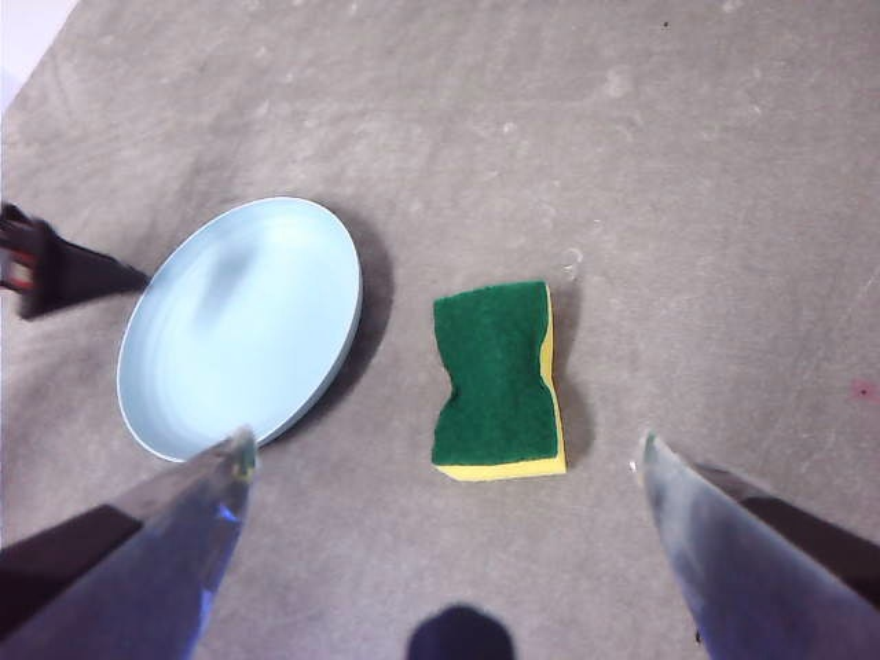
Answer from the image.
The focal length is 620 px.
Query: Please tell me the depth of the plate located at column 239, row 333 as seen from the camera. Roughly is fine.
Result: ~0.45 m
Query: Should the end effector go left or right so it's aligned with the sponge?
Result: right
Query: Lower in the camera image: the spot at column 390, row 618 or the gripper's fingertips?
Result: the spot at column 390, row 618
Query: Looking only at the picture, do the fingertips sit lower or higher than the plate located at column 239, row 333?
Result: lower
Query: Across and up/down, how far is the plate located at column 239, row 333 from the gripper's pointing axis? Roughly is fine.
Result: left 0.15 m, down 0.09 m
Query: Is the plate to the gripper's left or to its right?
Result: left
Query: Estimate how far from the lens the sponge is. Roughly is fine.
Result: ~0.31 m
